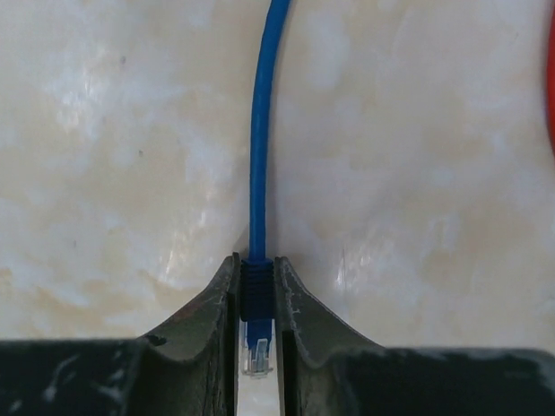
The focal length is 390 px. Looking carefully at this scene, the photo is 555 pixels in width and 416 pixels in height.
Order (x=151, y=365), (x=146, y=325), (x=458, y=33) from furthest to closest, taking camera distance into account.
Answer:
(x=146, y=325) → (x=458, y=33) → (x=151, y=365)

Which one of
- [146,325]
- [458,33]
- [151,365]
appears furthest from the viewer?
[146,325]

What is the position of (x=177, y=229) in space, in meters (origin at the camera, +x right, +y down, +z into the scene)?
(-0.038, 0.008, 0.149)

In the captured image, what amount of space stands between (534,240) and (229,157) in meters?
0.120

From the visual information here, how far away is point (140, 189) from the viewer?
14.6cm

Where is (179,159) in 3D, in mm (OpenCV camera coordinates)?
(-36, -18, 143)

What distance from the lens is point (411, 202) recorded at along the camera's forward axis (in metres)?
0.145

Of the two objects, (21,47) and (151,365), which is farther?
(21,47)

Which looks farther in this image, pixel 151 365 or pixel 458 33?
pixel 458 33

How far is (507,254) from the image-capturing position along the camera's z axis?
14.9 cm

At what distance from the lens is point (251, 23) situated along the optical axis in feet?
0.439

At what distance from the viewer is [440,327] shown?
15.5cm

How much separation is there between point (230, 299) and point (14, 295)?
0.360ft

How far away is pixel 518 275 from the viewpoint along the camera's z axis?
5.92 inches

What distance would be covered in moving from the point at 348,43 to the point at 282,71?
0.080 feet

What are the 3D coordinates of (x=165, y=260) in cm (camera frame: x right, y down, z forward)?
(-4.4, 2.1, 15.1)

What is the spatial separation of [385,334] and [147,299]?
0.097m

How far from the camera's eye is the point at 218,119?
0.460 ft

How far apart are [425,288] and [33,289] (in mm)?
157

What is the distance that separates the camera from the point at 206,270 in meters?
0.152

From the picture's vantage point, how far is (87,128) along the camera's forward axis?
0.464 ft
